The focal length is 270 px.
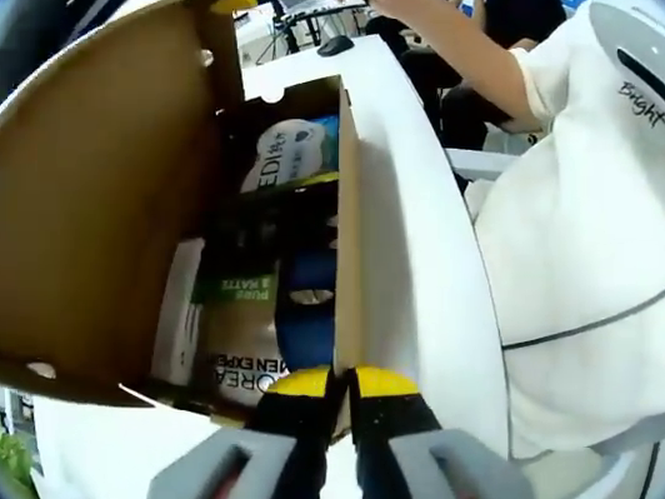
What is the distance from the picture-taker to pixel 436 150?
0.26 meters

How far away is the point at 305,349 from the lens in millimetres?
134

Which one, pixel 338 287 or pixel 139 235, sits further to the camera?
pixel 139 235

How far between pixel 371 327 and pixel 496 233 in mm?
143

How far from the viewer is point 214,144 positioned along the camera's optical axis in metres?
0.26

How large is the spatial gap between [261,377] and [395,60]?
549 millimetres

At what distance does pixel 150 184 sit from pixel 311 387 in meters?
0.19

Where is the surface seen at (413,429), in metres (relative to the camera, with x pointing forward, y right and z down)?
(0.061, 0.023, 0.052)

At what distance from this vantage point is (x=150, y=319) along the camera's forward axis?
161 mm

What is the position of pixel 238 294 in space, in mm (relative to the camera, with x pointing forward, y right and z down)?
(162, -61, 29)

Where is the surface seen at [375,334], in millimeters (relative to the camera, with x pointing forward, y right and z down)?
(190, 32, 64)

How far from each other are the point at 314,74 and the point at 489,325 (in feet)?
1.75

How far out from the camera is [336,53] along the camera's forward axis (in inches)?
19.45

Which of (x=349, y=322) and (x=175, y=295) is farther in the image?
(x=175, y=295)

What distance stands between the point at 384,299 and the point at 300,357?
3.64 inches

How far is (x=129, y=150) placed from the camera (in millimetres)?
146

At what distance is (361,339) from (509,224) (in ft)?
0.55

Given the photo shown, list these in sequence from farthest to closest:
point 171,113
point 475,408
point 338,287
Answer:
point 171,113
point 475,408
point 338,287

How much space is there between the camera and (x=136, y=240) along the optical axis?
0.519 feet

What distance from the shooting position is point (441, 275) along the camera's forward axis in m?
0.20

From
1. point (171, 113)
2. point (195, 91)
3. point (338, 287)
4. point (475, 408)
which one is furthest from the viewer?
point (195, 91)

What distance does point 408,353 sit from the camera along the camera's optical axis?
17.6 cm

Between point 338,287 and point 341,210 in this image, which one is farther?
point 341,210
